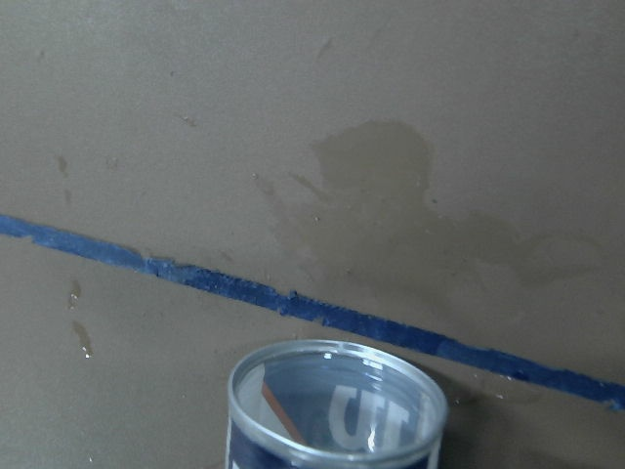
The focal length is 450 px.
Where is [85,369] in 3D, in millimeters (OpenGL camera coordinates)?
(-110, -64, -220)

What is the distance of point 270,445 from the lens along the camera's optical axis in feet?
0.457

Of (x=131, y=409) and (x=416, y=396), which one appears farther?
(x=131, y=409)

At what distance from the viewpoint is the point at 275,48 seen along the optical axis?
0.592 feet

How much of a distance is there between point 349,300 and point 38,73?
0.548 ft

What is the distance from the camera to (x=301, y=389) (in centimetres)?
19.0

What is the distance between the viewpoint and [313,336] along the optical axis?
0.648 ft

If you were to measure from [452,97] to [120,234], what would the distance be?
0.500 feet

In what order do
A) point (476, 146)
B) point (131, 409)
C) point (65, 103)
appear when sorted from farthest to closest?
1. point (131, 409)
2. point (65, 103)
3. point (476, 146)

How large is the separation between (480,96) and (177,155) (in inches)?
4.92

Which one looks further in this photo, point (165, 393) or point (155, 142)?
point (165, 393)

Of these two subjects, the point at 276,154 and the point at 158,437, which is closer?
the point at 276,154

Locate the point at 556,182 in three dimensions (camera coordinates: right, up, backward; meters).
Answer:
(0.092, 0.021, -0.172)

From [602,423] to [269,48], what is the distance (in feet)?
0.667

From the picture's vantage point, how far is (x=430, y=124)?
0.578 feet

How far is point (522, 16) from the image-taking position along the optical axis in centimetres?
16.5

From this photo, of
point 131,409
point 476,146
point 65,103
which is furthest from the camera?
point 131,409

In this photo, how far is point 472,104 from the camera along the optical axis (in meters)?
0.173

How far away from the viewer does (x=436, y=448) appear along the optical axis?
16.1 cm

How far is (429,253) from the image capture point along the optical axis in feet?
0.605

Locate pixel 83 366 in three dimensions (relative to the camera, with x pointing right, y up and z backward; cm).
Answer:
(-11.1, -6.3, -21.9)

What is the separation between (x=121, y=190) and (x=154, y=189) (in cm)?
1.6

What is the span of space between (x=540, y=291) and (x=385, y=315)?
0.062m
